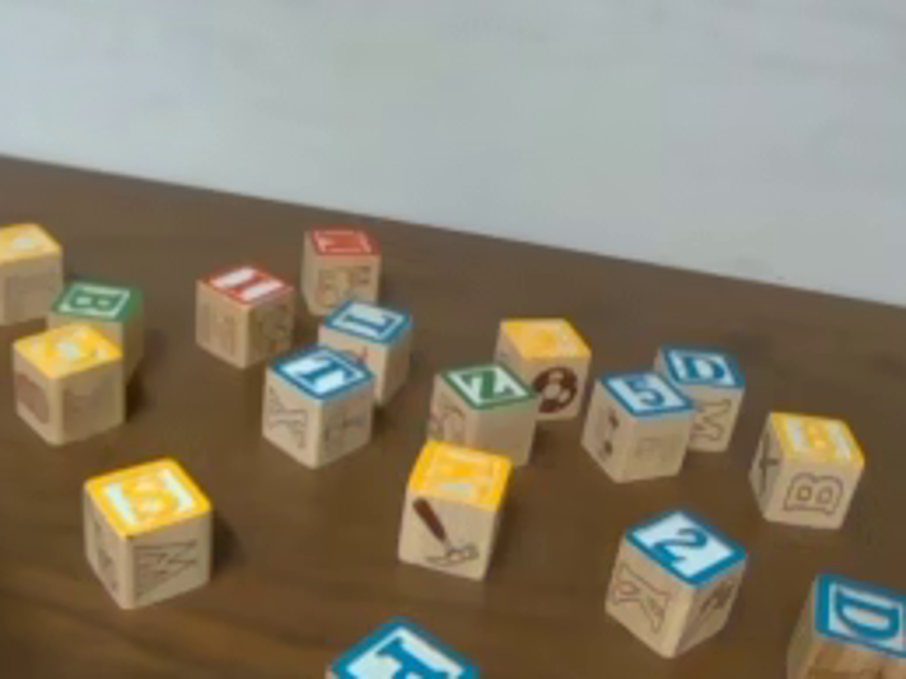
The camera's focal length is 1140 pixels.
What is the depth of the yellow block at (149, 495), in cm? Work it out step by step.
Actual size ≈ 2.8 cm
Edge pixels: (101, 510), (191, 483)
Apparent size = √((191 - 101)² + (510 - 483)²) = 94 px
Distance from the camera = focal length · actual size / apparent size = 1140 · 2.8 / 94 = 34.0 cm
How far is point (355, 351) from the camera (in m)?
0.447
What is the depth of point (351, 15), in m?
0.579
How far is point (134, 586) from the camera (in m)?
0.343
